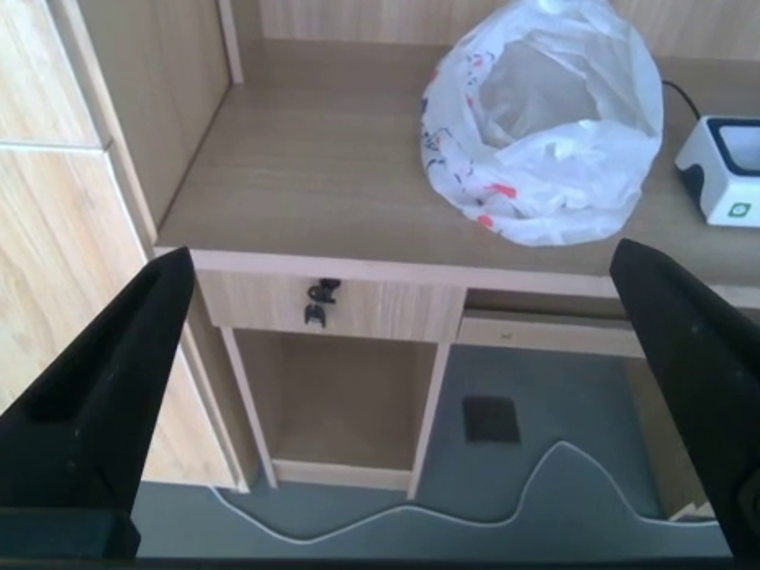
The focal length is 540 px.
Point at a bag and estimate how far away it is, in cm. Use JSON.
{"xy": [541, 135], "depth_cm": 45.7}
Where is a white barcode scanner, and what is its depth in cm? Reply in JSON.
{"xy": [746, 167], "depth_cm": 55.4}
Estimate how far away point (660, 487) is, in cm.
105.1
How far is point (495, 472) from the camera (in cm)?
108.4
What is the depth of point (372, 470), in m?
1.000
